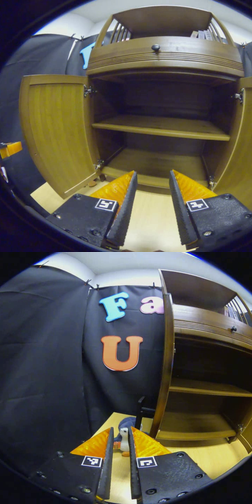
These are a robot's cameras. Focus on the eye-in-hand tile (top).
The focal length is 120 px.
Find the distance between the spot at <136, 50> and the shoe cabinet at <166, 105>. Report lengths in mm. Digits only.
417
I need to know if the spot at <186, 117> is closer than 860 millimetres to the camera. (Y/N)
Y
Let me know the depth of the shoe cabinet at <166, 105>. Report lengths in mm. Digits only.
622
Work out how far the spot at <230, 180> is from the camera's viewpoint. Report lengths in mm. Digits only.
198
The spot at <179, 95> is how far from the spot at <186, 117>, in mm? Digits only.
156
